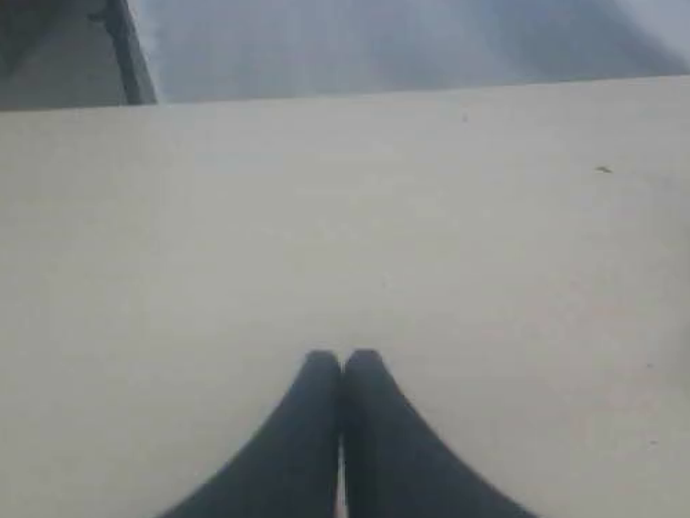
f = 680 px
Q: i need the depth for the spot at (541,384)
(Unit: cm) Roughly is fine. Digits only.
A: 36
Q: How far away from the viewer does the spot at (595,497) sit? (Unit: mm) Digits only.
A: 305
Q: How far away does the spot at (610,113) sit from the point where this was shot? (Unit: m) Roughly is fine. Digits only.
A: 0.63
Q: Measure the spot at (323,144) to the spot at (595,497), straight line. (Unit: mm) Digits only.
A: 380
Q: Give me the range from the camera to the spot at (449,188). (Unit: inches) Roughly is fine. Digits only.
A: 21
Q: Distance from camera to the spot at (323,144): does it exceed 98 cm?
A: no
